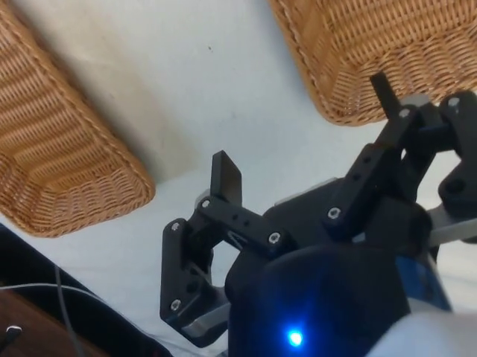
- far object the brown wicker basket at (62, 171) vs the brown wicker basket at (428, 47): the brown wicker basket at (62, 171)
